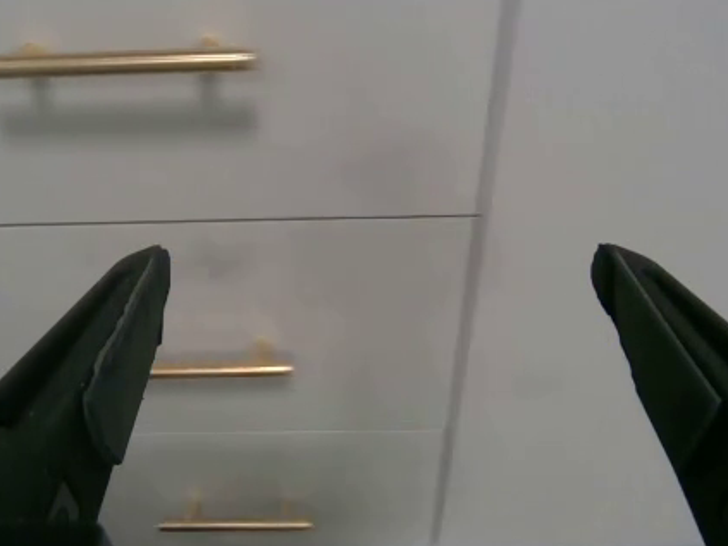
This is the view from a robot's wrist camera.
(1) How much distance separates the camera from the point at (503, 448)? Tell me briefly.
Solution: From the lens, the point at (503, 448) is about 22.4 inches away.
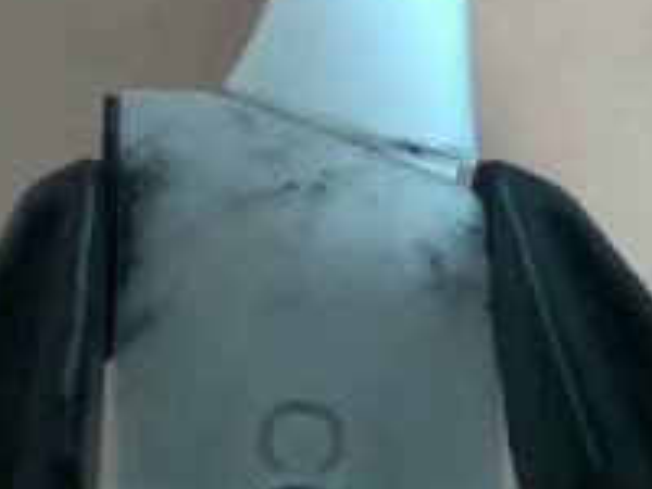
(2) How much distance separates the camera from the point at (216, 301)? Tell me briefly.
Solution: From the lens, the point at (216, 301) is about 4.9 inches away.
